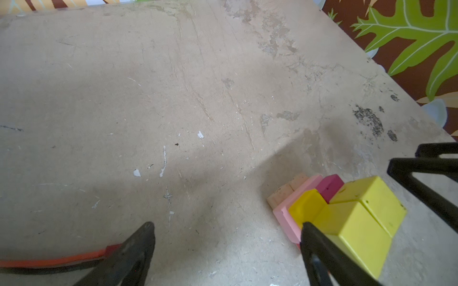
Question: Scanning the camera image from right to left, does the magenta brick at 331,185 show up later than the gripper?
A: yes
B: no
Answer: B

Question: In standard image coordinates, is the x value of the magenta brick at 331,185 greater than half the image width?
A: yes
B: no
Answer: A

